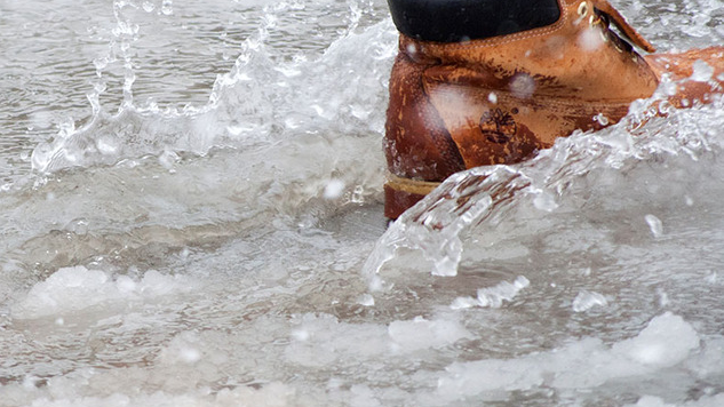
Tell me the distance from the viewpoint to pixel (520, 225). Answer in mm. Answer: Roughly 1070 mm
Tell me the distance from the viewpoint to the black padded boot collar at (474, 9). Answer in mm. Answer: Roughly 1015 mm
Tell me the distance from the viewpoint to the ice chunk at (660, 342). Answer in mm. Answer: Roughly 904 mm
